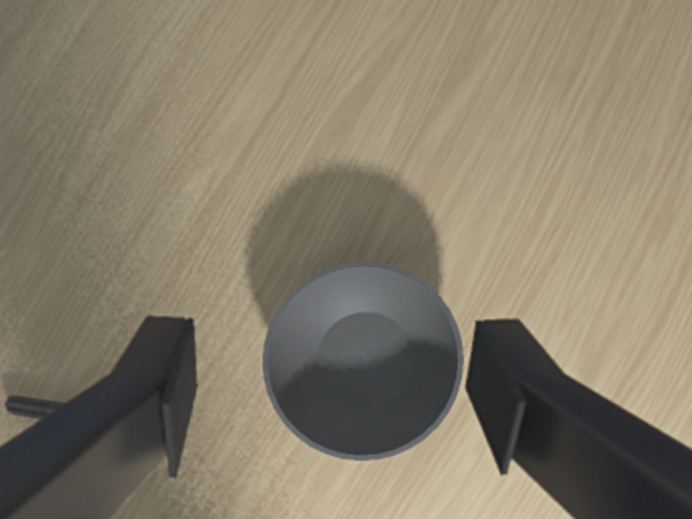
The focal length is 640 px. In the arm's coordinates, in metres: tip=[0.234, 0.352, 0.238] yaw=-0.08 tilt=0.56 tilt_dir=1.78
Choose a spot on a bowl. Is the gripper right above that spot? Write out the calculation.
Bowl: pixel (362, 360)
Spot straight below the gripper: (377, 349)
Error right in the picture ~ -0.009 m
Error up in the picture ~ -0.006 m
Picture right, in the arm's axes = (cos(yaw), sin(yaw)) = (cos(-0.08), sin(-0.08)) = (0.997, -0.080)
Picture up, in the arm's axes = (-sin(yaw), cos(yaw)) = (0.080, 0.997)
Move = error right * picture right + error up * picture up = -0.009 * (0.997, -0.080) + (-0.006) * (0.080, 0.997) = (-0.009, -0.005) m
Target = tip + move = (0.234, 0.352) + (-0.009, -0.005) = (0.225, 0.347) m
Length of the move = sqrt((-0.009)**2 + (-0.005)**2) = 0.010 m
Lined up (within 0.02 m)? 0.010 < 0.02, so yes
